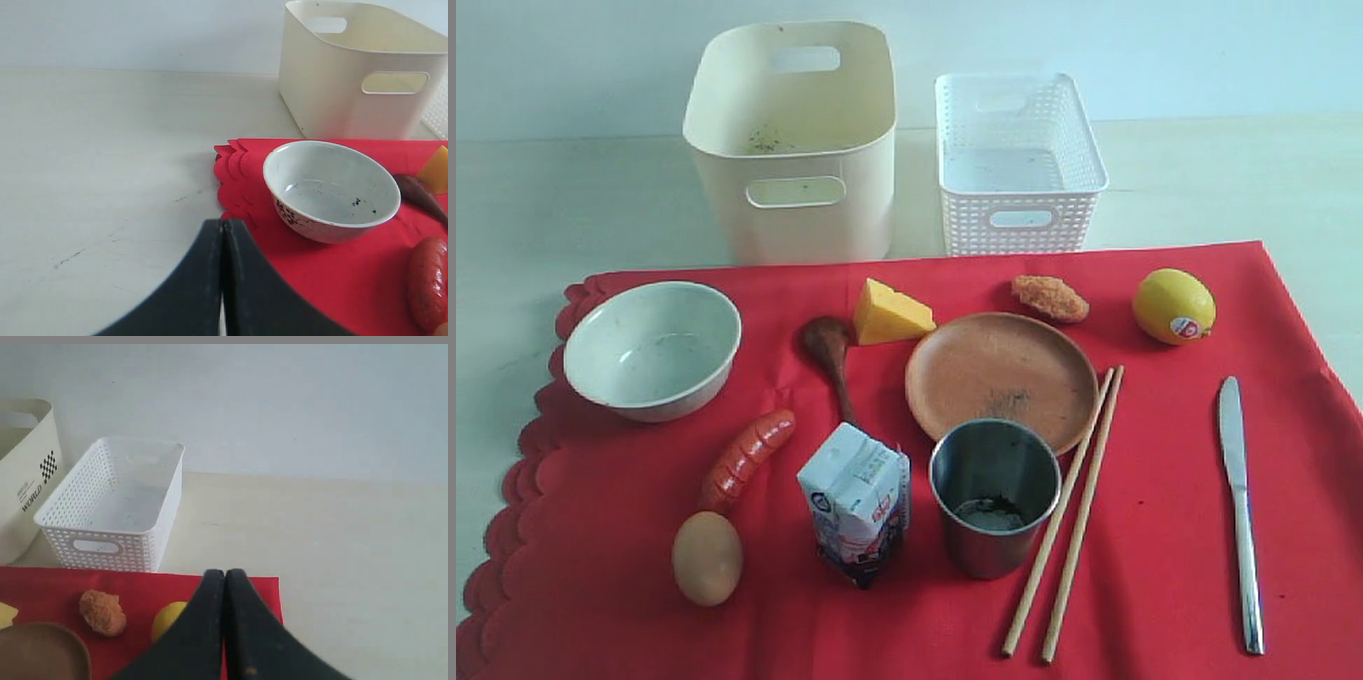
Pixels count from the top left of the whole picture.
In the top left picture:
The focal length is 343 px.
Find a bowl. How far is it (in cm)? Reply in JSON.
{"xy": [330, 189], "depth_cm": 37.2}
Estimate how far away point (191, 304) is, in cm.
6.8
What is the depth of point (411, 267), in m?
0.288
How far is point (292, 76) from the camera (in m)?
0.500
